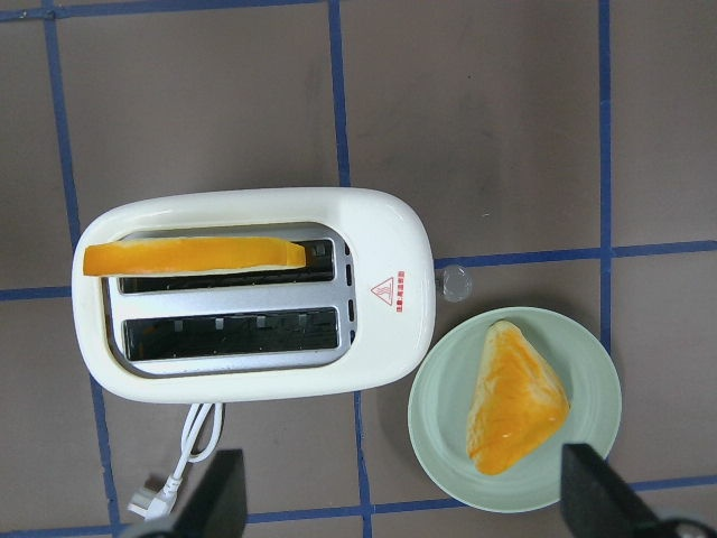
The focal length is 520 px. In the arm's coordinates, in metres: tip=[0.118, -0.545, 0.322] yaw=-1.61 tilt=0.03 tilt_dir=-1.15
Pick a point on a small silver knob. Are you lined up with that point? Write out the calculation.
Small silver knob: at (454, 281)
Going straight down, the gripper lands at: (375, 343)
Gap right in the image ≈ 0.053 m
Gap up in the image ≈ 0.035 m
Image right, in the arm's axes = (cos(yaw), sin(yaw)) = (cos(-1.61), sin(-1.61)) = (-0.039, -0.999)
Image up, in the arm's axes = (-sin(yaw), cos(yaw)) = (0.999, -0.039)
Move = gap right × image right + gap up × image up = 0.053 × (-0.039, -0.999) + 0.035 × (0.999, -0.039) = (0.033, -0.054) m
Target = tip + move = (0.118, -0.545) + (0.033, -0.054) = (0.151, -0.599) m
Distance to move = √(0.033² + (-0.054)²) = 0.063 m
Lined up (within 0.02 m)? 0.063 ≥ 0.02, so no
